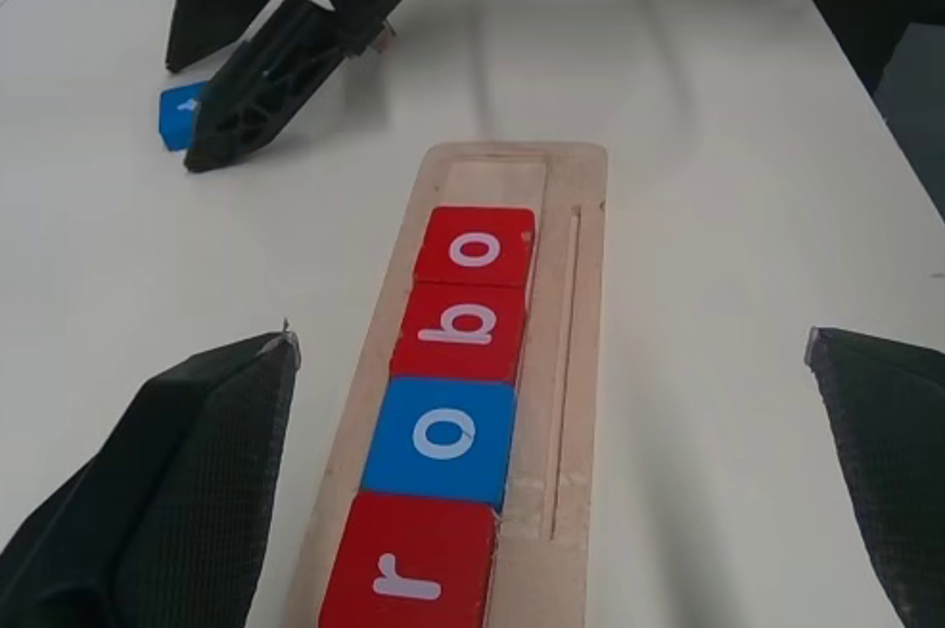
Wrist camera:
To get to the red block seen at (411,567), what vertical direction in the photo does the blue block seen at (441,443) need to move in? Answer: down
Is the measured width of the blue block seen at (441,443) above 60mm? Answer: no
